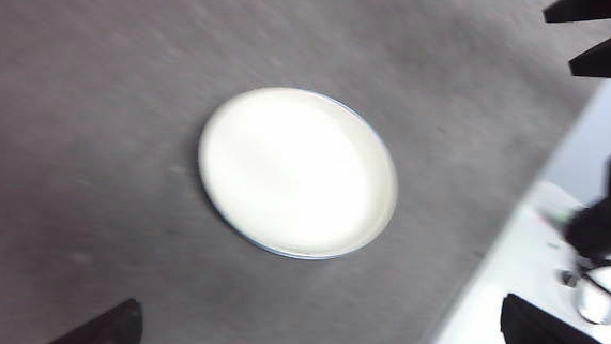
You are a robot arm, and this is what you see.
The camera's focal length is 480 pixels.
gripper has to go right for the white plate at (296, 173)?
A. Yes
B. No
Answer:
B
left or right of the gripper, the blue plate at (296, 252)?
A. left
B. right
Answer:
A
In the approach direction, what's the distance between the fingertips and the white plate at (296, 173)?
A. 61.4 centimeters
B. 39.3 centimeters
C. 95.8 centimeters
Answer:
B
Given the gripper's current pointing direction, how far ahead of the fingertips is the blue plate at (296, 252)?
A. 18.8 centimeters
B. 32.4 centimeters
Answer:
B
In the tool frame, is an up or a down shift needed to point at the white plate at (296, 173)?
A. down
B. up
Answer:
A
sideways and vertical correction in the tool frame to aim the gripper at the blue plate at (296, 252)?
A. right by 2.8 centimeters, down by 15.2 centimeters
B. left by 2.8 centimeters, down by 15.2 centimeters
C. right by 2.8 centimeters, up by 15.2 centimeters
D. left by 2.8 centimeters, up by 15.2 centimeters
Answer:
B
